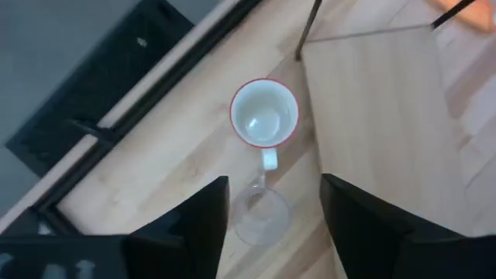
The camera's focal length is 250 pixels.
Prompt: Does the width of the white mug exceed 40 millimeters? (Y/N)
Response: Y

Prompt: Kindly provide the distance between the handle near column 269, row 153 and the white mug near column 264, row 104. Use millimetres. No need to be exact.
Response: 61 millimeters

